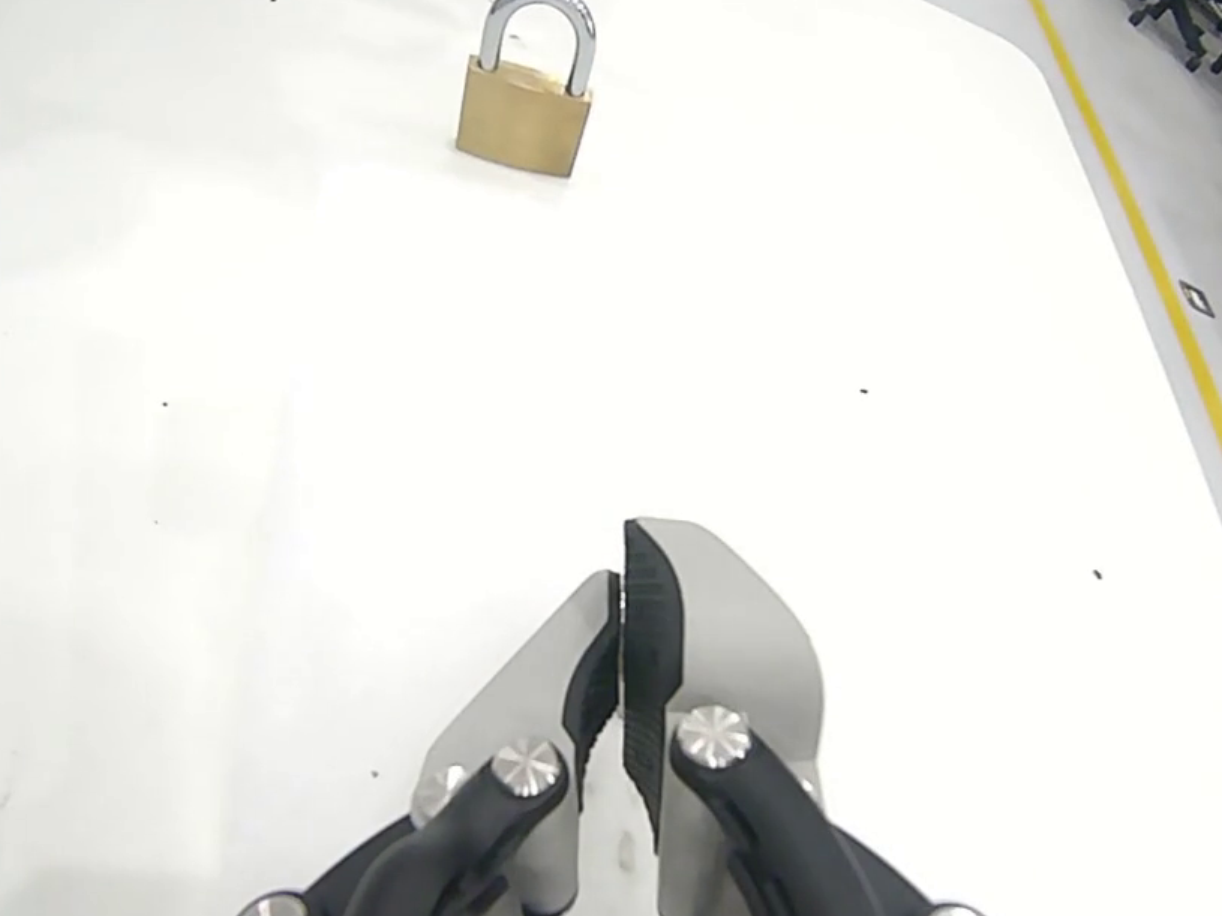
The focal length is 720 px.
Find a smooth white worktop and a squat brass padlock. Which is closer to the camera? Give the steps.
Smooth white worktop: at (68, 411), depth ≈ 18.5 cm
Squat brass padlock: at (527, 98), depth ≈ 25.1 cm
Depths: 18.5 < 25.1
Closer: smooth white worktop
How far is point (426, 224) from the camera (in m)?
0.249
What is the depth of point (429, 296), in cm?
23.6
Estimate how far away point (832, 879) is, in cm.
7.1
